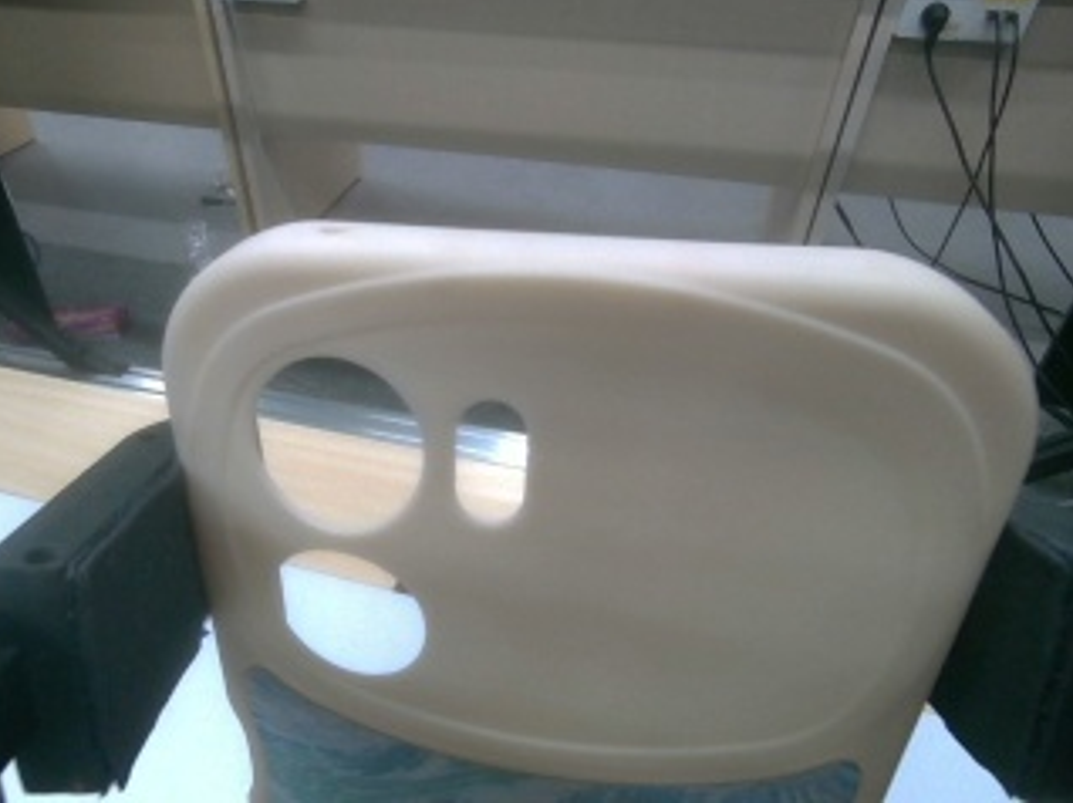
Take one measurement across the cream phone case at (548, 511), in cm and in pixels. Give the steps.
Real size: about 8.2 cm
Endpoints: (194, 511), (1007, 511)
Apparent size = 1007 - 194 = 813 px
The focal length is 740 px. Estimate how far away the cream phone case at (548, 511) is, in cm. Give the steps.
Depth = focal length * real size / apparent size = 740 * 8.2 / 813 = 7.5 cm
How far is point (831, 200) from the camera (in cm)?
131.3
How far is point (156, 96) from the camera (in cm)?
157.6
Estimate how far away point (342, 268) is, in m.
0.067
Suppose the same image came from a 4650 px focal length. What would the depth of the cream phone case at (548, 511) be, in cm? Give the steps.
Depth = focal length * real size / apparent size = 4650 * 8.2 / 813 = 46.9 cm
